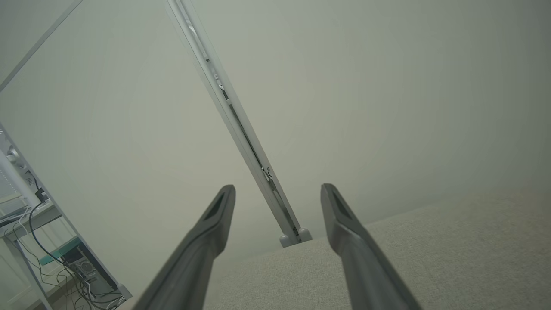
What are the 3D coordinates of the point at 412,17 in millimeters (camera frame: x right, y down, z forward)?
(340, -382, 510)

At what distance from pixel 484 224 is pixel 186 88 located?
78.8 cm

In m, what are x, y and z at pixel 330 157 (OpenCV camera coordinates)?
(0.175, -0.043, 0.667)

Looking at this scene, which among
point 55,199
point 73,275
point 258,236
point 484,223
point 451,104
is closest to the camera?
point 484,223

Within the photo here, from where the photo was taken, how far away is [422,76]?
0.55 metres

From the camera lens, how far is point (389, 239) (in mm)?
373

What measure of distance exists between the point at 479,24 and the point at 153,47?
895mm

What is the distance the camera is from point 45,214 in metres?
1.10

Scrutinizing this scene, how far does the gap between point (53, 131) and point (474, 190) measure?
1.53 metres

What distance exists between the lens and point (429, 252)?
1.008ft

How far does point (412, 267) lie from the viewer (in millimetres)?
296

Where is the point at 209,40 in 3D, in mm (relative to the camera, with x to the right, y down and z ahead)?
(-196, -389, 626)

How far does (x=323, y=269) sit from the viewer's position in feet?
1.21

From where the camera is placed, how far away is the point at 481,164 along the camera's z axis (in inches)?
22.84

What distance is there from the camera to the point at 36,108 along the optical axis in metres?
0.82

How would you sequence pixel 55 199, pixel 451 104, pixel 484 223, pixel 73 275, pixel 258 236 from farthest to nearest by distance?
1. pixel 73 275
2. pixel 55 199
3. pixel 258 236
4. pixel 451 104
5. pixel 484 223

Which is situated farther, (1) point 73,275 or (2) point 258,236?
(1) point 73,275

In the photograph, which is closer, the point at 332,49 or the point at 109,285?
the point at 332,49

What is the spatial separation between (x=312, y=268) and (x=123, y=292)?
118.7 centimetres

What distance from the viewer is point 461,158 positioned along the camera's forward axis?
0.59 m

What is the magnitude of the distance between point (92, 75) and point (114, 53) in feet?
0.42

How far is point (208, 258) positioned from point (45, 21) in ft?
3.75

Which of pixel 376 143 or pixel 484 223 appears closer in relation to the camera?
pixel 484 223
